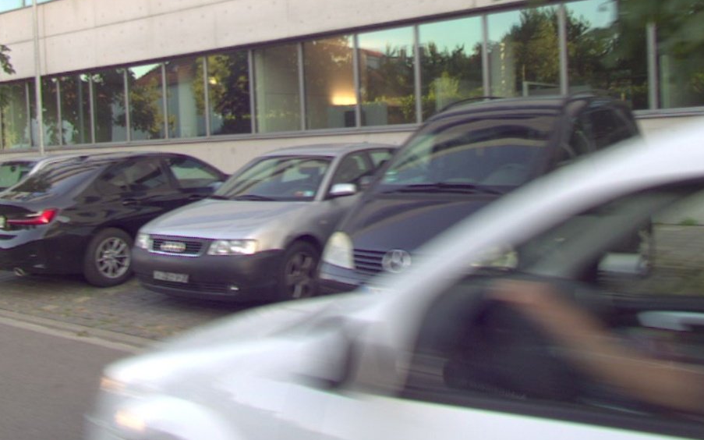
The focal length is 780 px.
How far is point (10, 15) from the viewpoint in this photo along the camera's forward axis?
18678 millimetres

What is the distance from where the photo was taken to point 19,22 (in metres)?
18.5

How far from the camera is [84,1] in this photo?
17.2 m

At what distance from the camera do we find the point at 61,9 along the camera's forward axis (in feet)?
58.0

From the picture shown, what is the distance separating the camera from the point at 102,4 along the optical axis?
16.9 metres

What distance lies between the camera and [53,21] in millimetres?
17910

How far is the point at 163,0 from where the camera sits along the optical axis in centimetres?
1594
